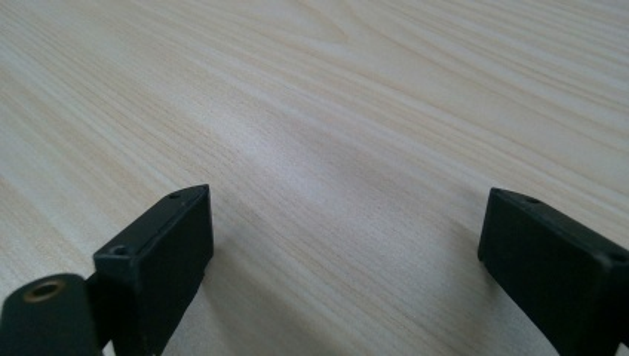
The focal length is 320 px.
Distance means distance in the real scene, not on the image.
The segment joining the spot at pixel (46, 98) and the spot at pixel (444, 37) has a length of 17.5 cm.
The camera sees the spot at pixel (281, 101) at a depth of 13.1 cm.
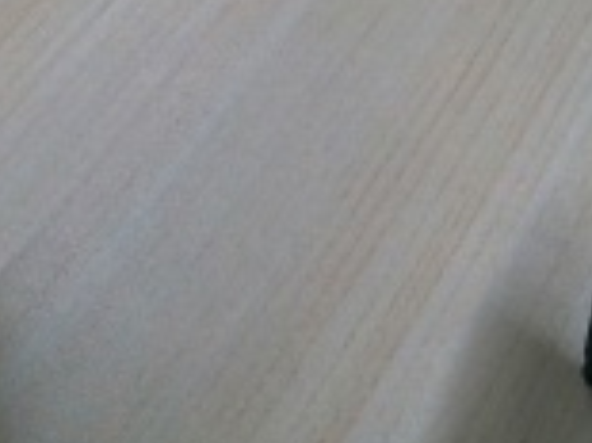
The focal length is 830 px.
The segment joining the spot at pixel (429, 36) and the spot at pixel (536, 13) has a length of 1.8 cm.
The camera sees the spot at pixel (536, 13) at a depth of 13.5 cm.
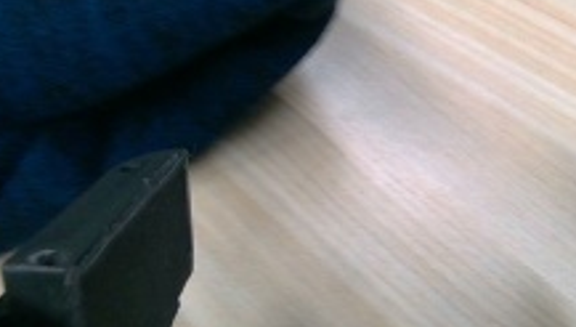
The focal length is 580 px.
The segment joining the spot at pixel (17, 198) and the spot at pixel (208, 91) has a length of 4.8 cm.
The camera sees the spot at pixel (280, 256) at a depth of 13.0 cm.
